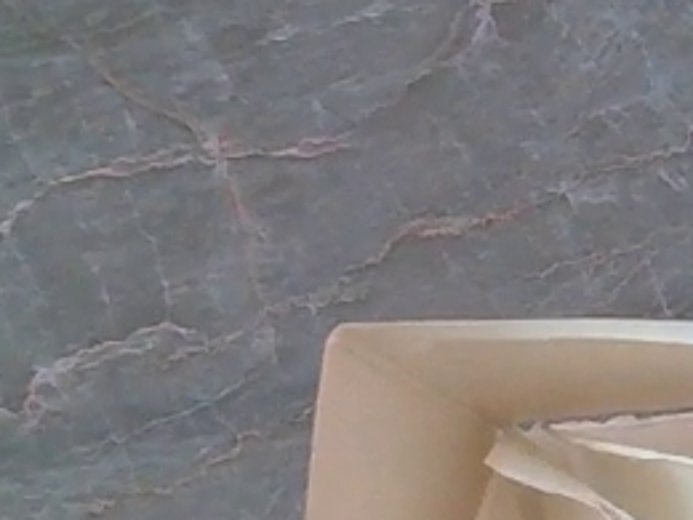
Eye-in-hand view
Range to pixel (451,364)? Reply in plain English.
Answer:
The z-distance from the camera to pixel (451,364) is 10.7 cm.
Compute the depth of pixel (585,166) in camera coordinates. Reply in plain English.
Answer:
The distance between the lens and pixel (585,166) is 23.1 cm.
What depth would a depth sensor at the camera report for pixel (422,273)? Reply in plain English.
Answer:
The camera is separated from pixel (422,273) by 22.9 cm.
pixel (123,366) further than 11 cm from cam
Answer:
Yes.
What's the range from the camera to pixel (398,38)? Reply in plain English.
Answer:
In camera coordinates, pixel (398,38) has a depth of 24.4 cm.
Estimate the distance from the camera to pixel (139,420). Reply in plain English.
Answer:
In camera coordinates, pixel (139,420) has a depth of 22.8 cm.
Please report the distance between the lens and pixel (65,241). Reply in plain English.
Answer:
Seen from the camera, pixel (65,241) lies at a depth of 24.0 cm.
